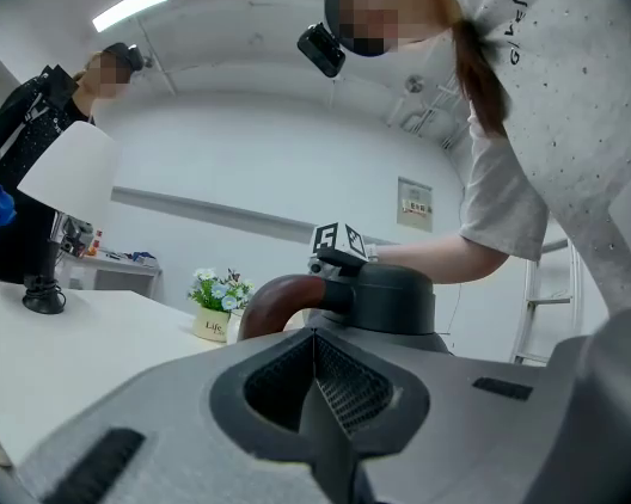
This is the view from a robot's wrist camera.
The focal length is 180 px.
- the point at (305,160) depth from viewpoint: 5.6 feet
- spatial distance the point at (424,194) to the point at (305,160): 4.7 feet
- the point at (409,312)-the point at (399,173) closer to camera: the point at (409,312)
